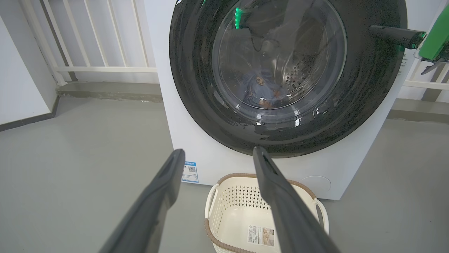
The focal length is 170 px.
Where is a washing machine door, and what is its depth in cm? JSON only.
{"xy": [196, 88], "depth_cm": 40.9}
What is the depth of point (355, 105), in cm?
34.5
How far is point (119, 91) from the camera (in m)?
1.308
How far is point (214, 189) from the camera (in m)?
0.475
